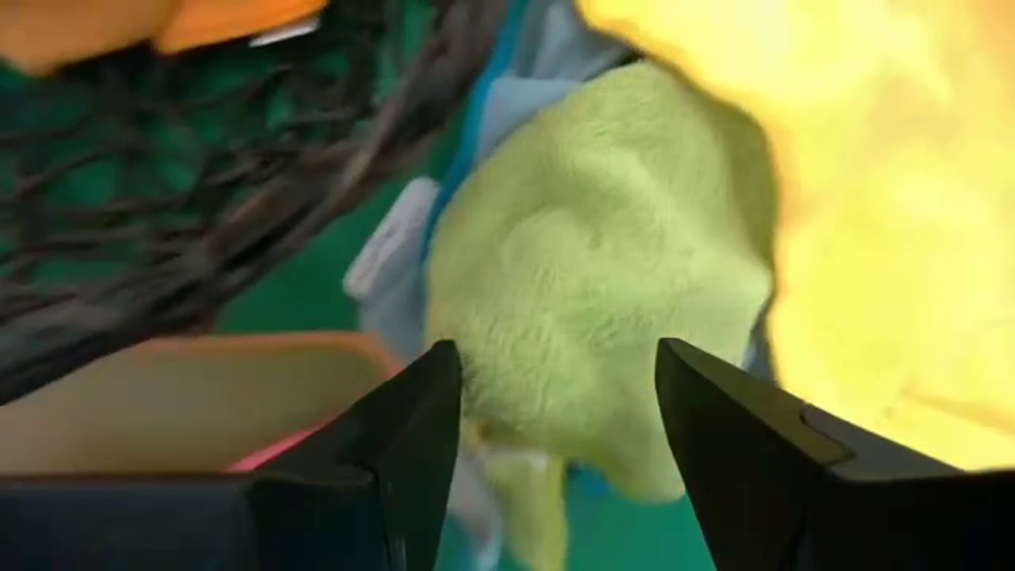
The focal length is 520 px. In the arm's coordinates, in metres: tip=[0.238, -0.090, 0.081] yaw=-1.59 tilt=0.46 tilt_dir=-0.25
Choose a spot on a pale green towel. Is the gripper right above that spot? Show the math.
Pale green towel: pixel (587, 270)
Where the gripper would land: (546, 368)
Offset right in the image ≈ 0.012 m
Offset up in the image ≈ 0.023 m
Image right, in the arm's axes = (cos(yaw), sin(yaw)) = (cos(-1.59), sin(-1.59)) = (-0.019, -1.000)
Image up, in the arm's axes = (-sin(yaw), cos(yaw)) = (1.000, -0.019)
Move = offset right × image right + offset up × image up = 0.012 × (-0.019, -1.000) + 0.023 × (1.000, -0.019) = (0.023, -0.012) m
New position = tip + move = (0.238, -0.090) + (0.023, -0.012) = (0.261, -0.102) m
Distance to move = √(0.023² + (-0.012)²) = 0.026 m
Lined up (within 0.02 m)? 0.026 ≥ 0.02, so no
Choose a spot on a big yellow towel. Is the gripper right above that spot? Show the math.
Big yellow towel: pixel (857, 208)
Where the gripper would land: (546, 368)
Offset right in the image ≈ 0.125 m
Offset up in the image ≈ 0.053 m
Image right, in the arm's axes = (cos(yaw), sin(yaw)) = (cos(-1.59), sin(-1.59)) = (-0.019, -1.000)
Image up, in the arm's axes = (-sin(yaw), cos(yaw)) = (1.000, -0.019)
Move = offset right × image right + offset up × image up = 0.125 × (-0.019, -1.000) + 0.053 × (1.000, -0.019) = (0.051, -0.126) m
New position = tip + move = (0.238, -0.090) + (0.051, -0.126) = (0.289, -0.216) m
Distance to move = √(0.051² + (-0.126)²) = 0.136 m
Lined up (within 0.02 m)? 0.136 ≥ 0.02, so no
